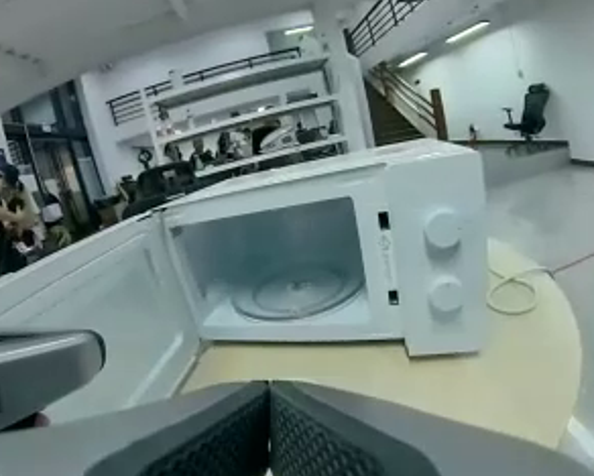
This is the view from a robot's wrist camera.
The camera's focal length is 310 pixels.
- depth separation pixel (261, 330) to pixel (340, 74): 2.7 meters
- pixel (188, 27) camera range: 3.0 meters
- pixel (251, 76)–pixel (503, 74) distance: 4.5 meters
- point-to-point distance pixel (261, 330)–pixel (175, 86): 3.0 meters
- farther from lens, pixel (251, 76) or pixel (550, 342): pixel (251, 76)
